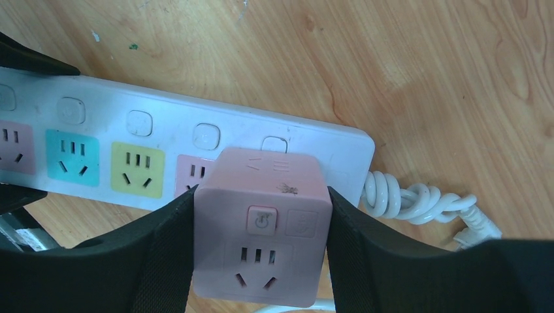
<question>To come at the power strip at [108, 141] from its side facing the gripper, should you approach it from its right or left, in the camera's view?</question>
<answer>right</answer>
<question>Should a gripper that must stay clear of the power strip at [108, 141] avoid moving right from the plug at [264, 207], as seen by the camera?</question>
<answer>no</answer>
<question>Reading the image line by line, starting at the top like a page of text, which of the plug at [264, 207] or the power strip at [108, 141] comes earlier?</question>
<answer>the power strip</answer>
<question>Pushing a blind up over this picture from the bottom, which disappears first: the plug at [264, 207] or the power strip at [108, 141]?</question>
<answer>the plug</answer>
